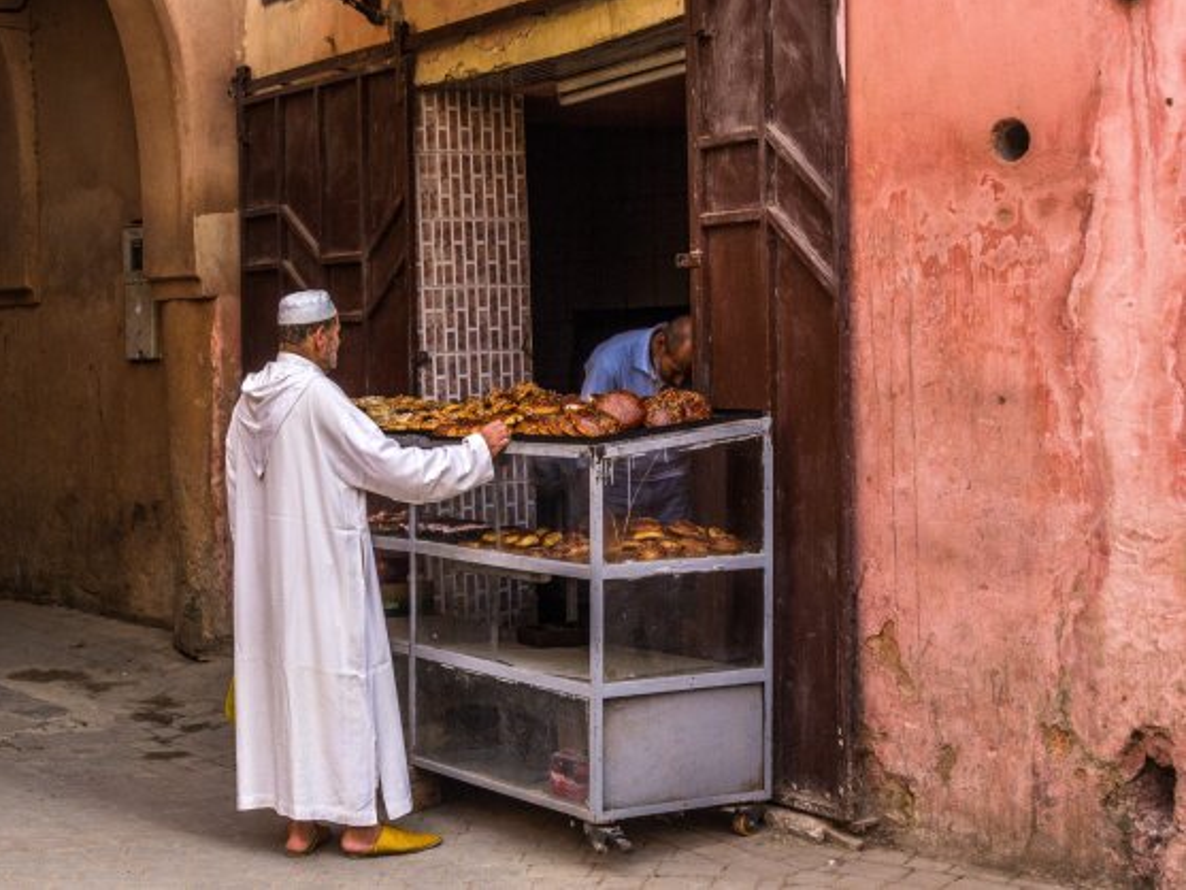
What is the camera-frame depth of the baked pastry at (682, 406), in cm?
601.0
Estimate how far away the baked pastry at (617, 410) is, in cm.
603.5
